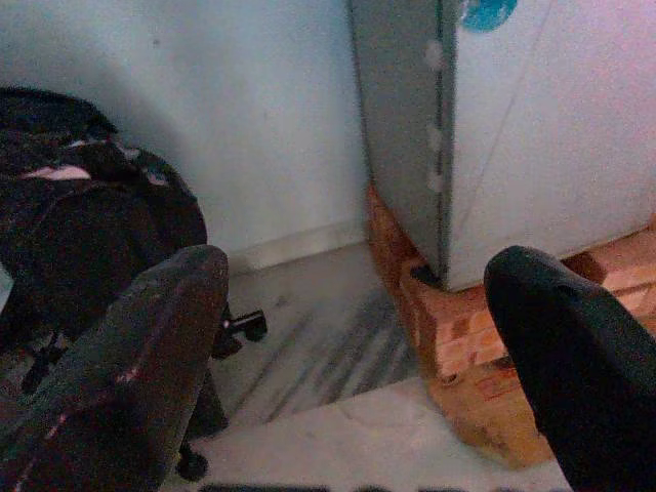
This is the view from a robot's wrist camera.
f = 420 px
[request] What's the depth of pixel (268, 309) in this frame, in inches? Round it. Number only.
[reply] 43
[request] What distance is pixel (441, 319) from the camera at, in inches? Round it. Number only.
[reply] 30
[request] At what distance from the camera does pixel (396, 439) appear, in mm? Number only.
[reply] 790
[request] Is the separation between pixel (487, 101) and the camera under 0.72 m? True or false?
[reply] True.
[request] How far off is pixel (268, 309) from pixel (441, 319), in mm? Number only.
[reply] 487
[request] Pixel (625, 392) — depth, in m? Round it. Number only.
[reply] 0.06
